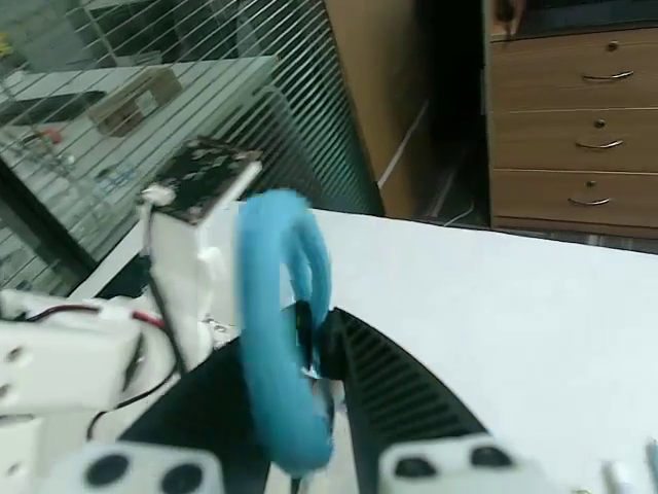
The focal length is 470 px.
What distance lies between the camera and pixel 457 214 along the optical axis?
62.66 inches

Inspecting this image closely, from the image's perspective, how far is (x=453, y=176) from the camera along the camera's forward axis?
5.677 ft

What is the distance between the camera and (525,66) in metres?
1.075

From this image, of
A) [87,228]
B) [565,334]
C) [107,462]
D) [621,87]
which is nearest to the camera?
[107,462]

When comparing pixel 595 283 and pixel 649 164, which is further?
pixel 649 164

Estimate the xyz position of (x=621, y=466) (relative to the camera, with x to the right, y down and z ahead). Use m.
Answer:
(0.223, 0.170, 0.349)

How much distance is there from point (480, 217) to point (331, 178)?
2.085 ft

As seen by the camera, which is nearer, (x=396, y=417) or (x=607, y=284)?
(x=396, y=417)

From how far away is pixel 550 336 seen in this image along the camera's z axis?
438 millimetres

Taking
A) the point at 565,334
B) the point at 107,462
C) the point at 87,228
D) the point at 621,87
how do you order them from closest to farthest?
1. the point at 107,462
2. the point at 565,334
3. the point at 87,228
4. the point at 621,87

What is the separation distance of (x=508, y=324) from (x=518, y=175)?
941 millimetres

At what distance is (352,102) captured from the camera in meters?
1.149

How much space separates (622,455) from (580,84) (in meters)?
0.942

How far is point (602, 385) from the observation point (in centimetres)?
39.4

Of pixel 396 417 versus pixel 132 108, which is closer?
pixel 396 417

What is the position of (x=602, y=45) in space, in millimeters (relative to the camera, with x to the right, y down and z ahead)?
(588, -413, 985)

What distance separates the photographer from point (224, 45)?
2.803 feet

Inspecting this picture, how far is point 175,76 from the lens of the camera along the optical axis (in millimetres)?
788

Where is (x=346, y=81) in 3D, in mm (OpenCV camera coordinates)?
(53, -380, 1111)

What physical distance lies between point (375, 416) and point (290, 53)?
3.246ft

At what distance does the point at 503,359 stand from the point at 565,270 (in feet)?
0.405

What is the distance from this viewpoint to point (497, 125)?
3.961 feet

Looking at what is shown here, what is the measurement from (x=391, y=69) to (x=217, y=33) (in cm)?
56.8
